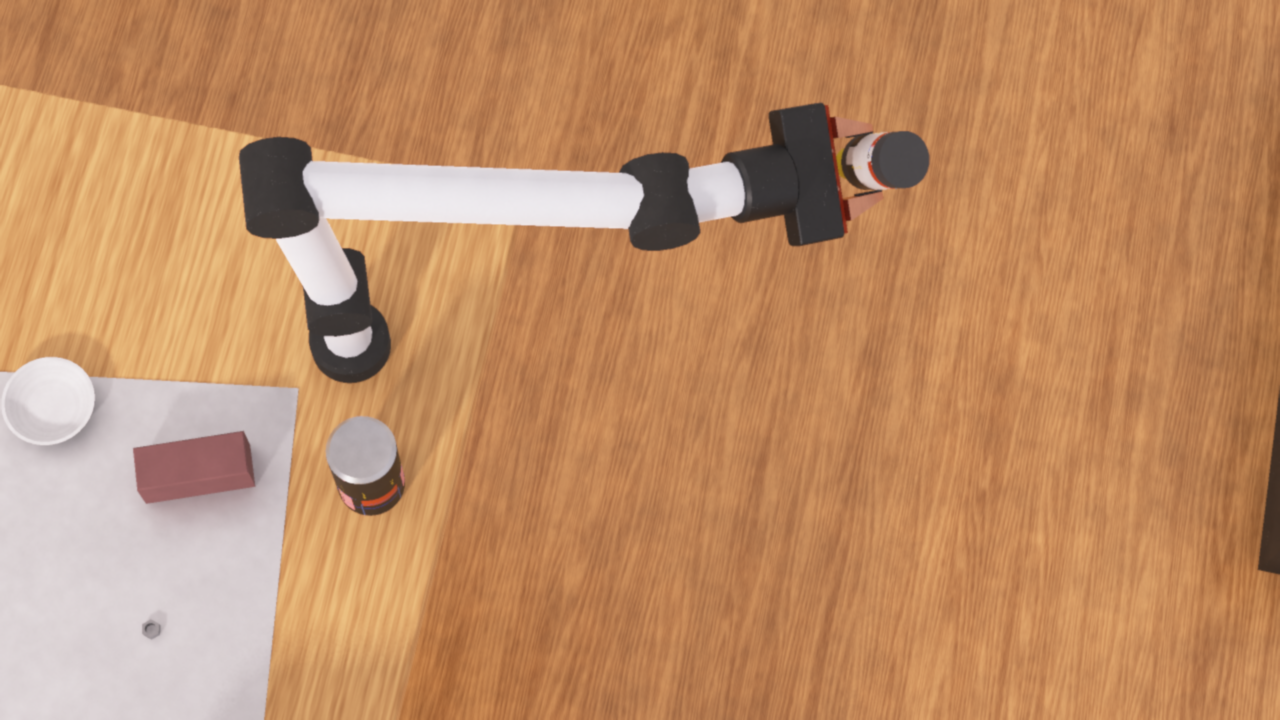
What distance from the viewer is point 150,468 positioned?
218.3cm

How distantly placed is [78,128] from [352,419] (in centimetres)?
48.3

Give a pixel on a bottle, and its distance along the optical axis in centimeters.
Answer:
(884,160), 198.3 centimeters

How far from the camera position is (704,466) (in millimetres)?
3187

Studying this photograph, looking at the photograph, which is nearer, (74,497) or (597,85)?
(74,497)

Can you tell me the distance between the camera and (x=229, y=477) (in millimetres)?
2187

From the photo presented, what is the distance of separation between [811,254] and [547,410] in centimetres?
44.9

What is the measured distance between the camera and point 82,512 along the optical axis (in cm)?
221.8

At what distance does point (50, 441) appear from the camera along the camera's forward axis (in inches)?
87.43

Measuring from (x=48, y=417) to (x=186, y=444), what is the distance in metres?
0.16

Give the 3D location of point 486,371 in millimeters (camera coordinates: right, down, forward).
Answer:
(-218, 16, 3225)

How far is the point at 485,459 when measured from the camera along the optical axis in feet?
10.44

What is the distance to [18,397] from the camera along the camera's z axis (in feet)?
7.37

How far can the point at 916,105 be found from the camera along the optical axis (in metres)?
3.38

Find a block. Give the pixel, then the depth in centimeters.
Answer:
[193,467], 218.5 centimeters

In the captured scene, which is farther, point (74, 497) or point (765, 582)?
point (765, 582)

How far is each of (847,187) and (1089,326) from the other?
1.324 feet

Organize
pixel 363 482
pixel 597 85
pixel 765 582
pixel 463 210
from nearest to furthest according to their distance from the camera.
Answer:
1. pixel 463 210
2. pixel 363 482
3. pixel 765 582
4. pixel 597 85

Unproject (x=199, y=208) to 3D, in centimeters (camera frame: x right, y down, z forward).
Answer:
(-45.1, -15.5, 232.8)
